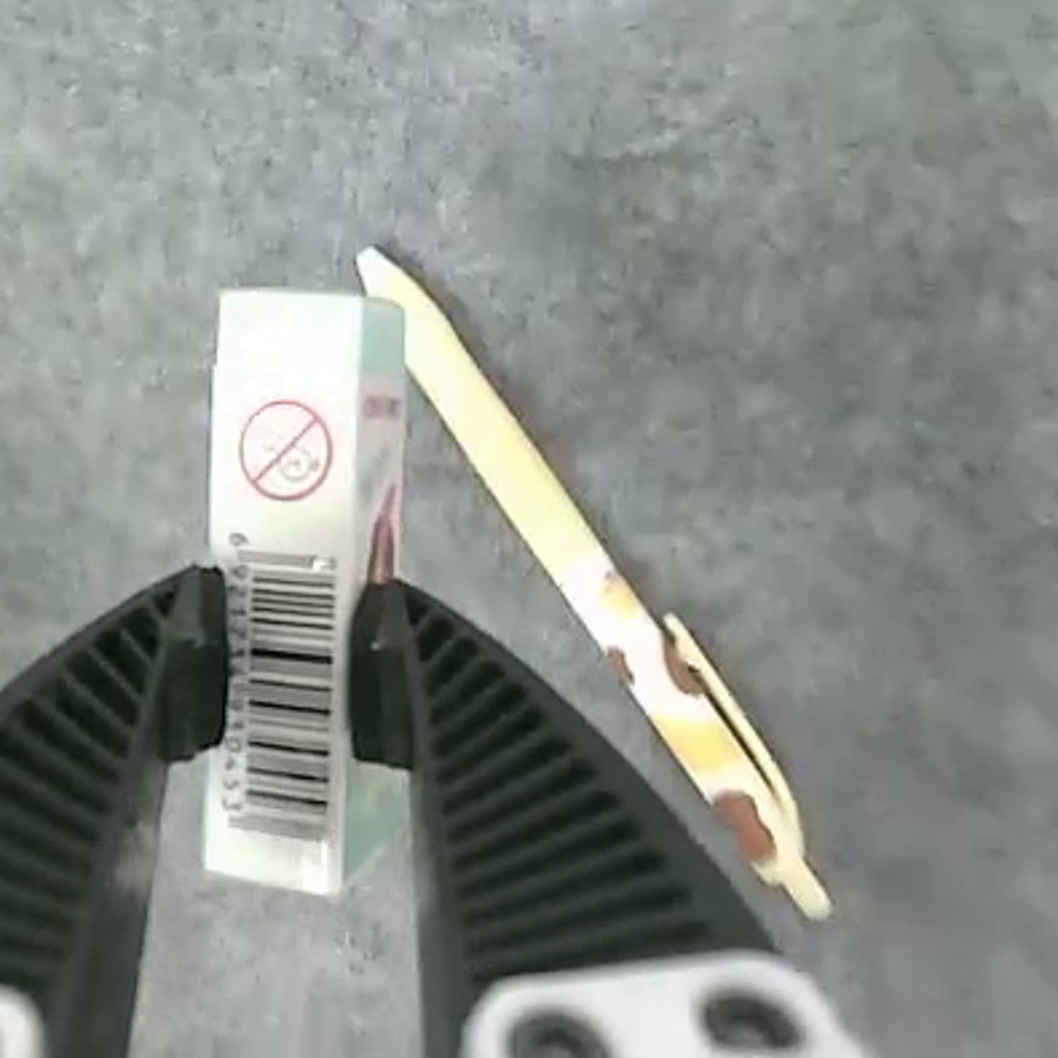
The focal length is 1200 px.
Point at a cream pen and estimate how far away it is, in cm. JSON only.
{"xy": [585, 579], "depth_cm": 21.6}
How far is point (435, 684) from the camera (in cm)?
11.8
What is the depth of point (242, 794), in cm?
13.4
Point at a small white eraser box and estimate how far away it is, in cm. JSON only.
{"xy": [293, 550], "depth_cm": 13.2}
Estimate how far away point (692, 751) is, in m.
0.215
